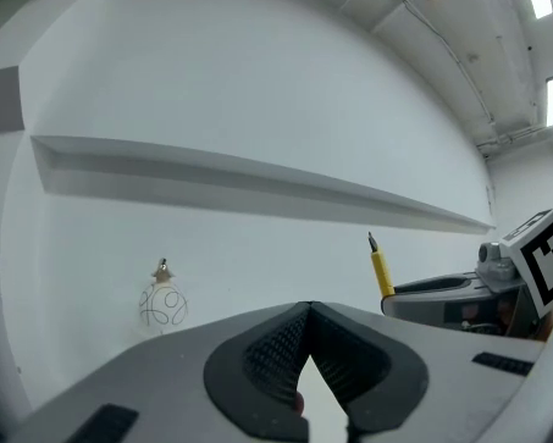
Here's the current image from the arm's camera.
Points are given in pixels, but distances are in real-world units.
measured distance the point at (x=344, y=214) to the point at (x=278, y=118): 53 centimeters
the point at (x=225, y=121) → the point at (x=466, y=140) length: 324 centimeters
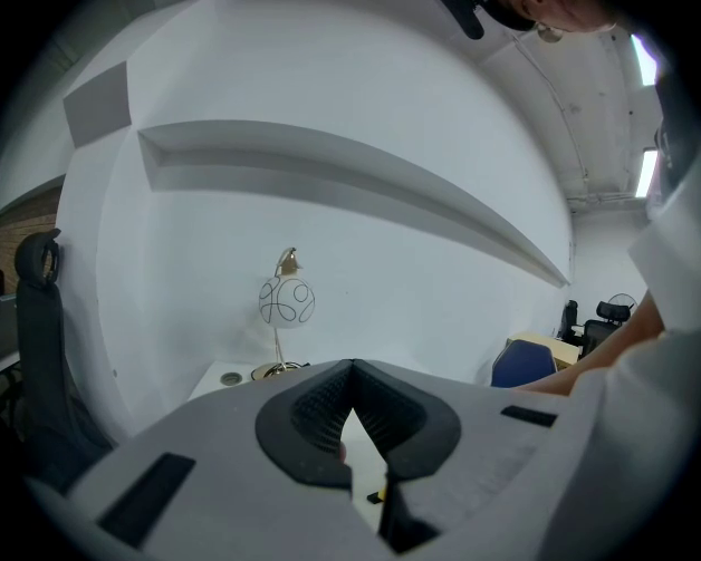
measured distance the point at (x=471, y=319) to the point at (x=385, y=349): 58 centimeters
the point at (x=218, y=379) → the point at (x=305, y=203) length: 62 centimeters
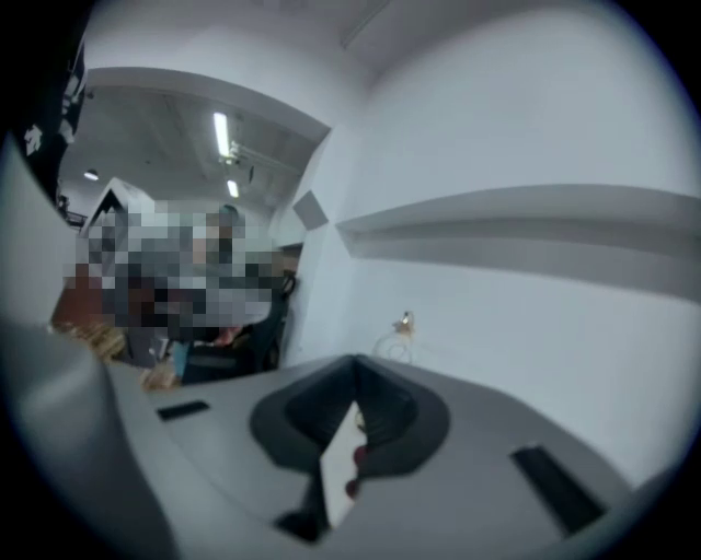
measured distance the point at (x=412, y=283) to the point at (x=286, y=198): 356 centimeters
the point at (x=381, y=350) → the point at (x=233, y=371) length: 78 centimeters
